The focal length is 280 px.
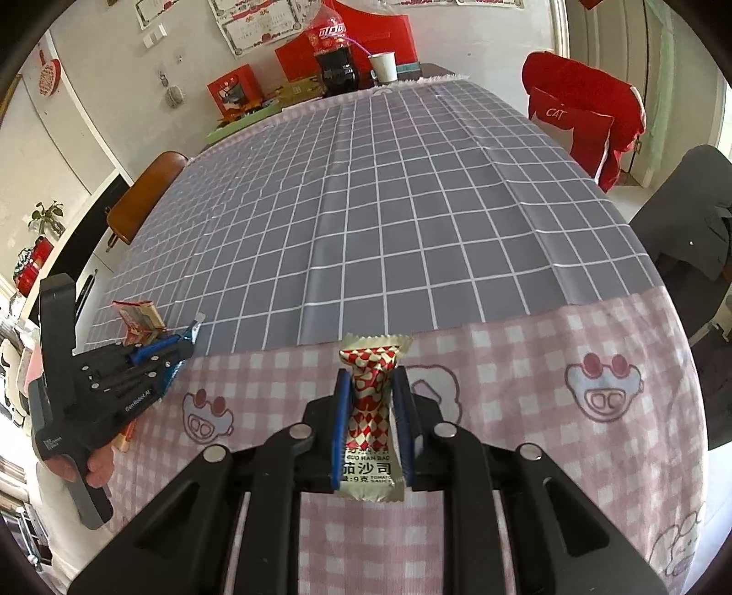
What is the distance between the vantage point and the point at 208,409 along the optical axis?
19.6cm

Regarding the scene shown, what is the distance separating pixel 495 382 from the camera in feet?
0.512

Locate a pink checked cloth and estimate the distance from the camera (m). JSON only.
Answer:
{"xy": [526, 388], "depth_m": 0.148}

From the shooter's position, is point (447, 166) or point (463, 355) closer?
point (463, 355)

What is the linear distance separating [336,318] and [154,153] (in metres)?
1.386

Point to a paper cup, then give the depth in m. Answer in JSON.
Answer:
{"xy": [384, 66], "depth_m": 0.547}

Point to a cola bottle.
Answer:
[336,59]

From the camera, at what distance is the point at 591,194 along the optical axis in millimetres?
211

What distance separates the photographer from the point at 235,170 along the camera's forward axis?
1.492 feet

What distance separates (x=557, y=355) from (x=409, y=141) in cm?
32.5

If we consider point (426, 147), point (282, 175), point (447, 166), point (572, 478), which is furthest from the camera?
point (282, 175)

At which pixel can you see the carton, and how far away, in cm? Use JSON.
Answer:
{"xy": [139, 317], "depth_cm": 24.6}

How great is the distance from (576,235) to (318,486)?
0.260 meters

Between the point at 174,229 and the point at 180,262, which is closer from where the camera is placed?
the point at 180,262

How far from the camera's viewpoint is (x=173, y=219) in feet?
1.410

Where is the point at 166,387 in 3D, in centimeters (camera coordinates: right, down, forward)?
(-18.7, 7.5, 20.5)

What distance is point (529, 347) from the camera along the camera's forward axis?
0.160 metres

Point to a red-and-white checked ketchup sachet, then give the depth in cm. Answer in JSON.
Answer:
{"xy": [370, 412], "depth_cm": 10.8}

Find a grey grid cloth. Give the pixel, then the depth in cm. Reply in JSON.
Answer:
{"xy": [389, 205], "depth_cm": 26.7}

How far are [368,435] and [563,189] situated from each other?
294mm

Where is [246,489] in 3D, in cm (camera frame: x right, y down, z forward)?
(-3.3, 5.0, 6.0)

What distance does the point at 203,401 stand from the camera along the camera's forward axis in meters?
0.202

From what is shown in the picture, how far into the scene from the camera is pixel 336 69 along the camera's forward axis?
0.545 m
